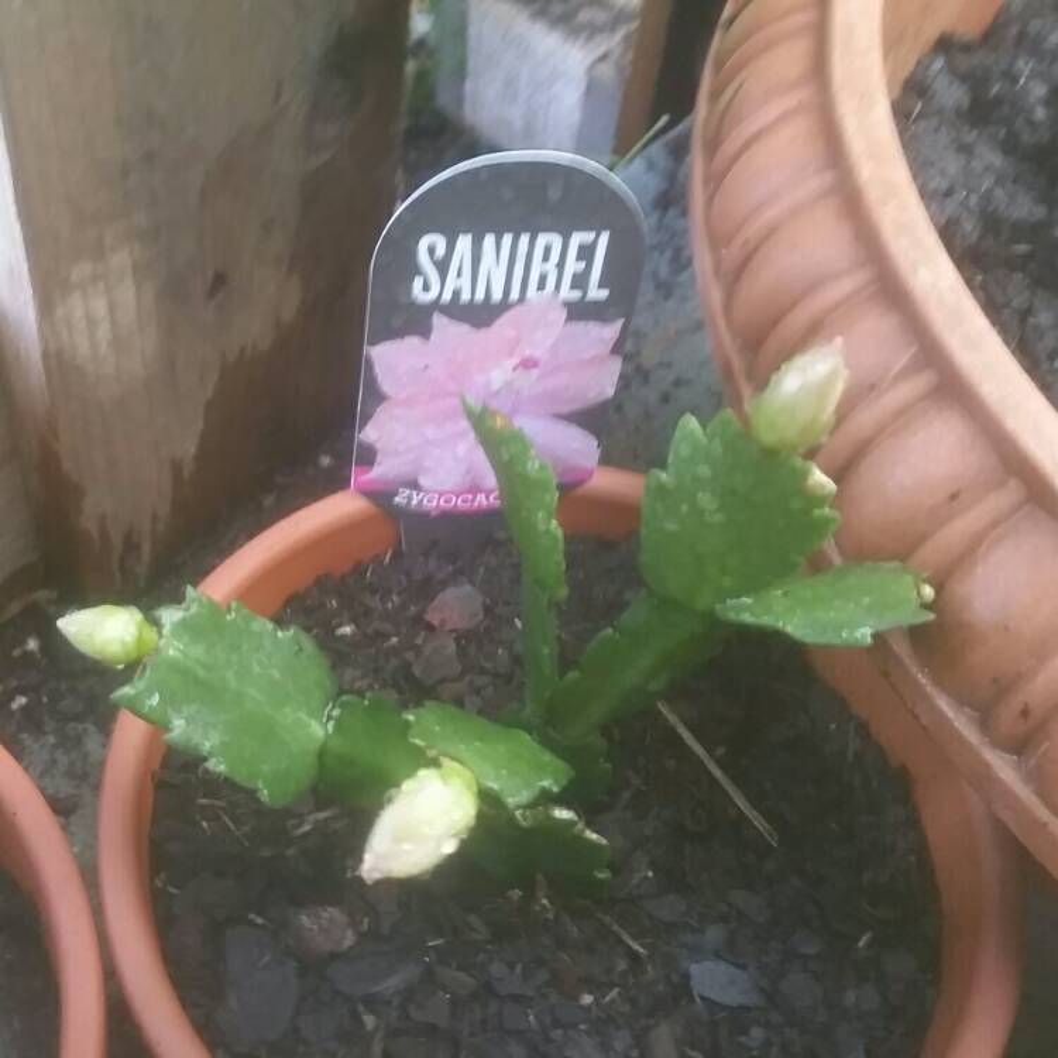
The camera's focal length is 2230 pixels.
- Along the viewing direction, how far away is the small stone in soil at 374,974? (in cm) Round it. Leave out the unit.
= 43
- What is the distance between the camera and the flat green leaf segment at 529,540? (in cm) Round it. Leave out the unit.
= 36
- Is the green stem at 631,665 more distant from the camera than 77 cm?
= no
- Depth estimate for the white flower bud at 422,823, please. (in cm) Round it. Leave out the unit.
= 31
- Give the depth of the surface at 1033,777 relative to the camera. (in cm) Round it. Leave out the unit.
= 34
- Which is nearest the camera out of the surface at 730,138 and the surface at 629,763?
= surface at 730,138
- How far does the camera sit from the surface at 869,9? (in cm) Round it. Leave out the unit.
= 37
